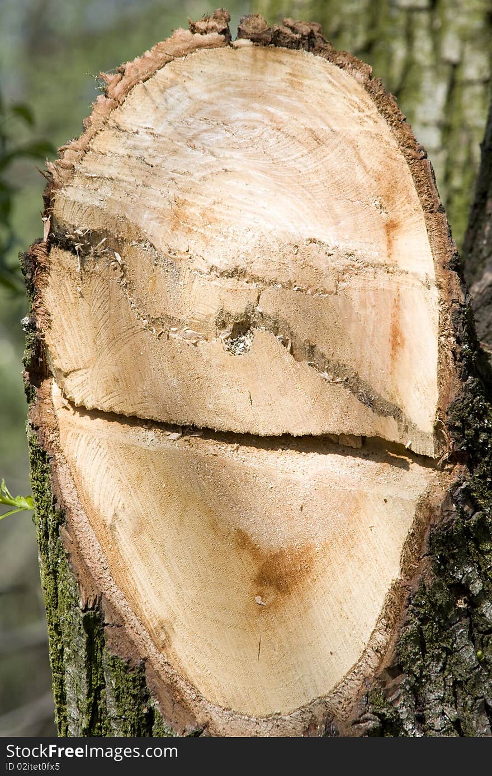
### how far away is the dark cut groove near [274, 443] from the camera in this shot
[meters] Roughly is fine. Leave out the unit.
0.41

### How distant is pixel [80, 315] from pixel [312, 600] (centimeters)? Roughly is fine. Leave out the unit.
19

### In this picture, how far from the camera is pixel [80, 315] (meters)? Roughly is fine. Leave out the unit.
0.42

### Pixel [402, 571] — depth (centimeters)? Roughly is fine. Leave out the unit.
40

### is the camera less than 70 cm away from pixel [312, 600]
Yes

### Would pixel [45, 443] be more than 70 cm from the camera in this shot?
No

